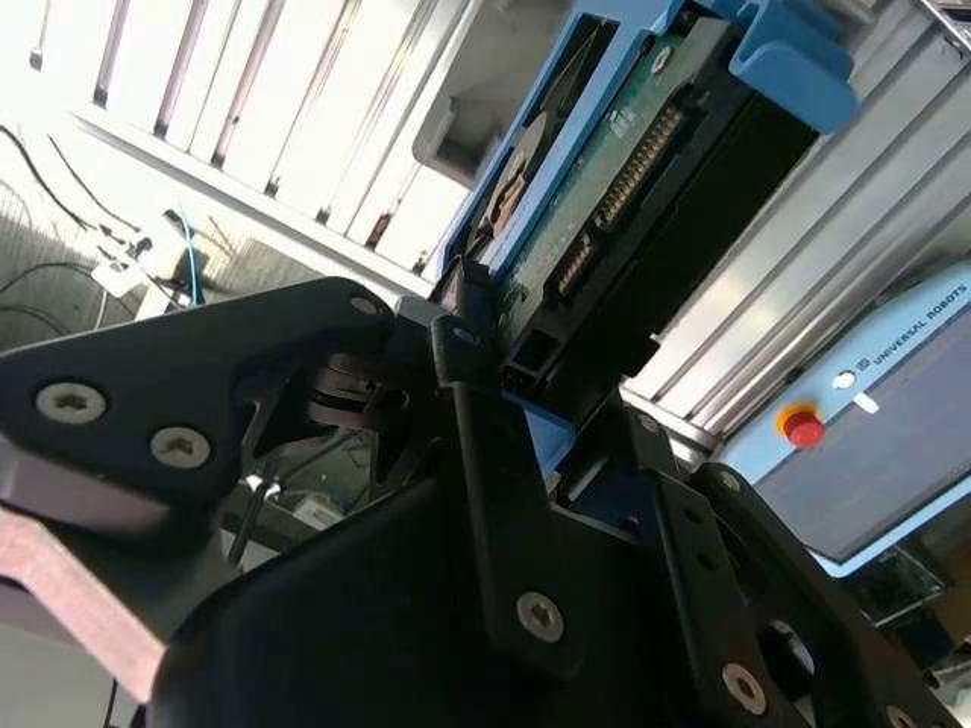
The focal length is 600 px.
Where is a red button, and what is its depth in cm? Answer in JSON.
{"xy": [804, 431], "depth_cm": 48.9}
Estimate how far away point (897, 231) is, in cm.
45.3
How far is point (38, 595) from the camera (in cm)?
6.4
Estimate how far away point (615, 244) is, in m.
0.108
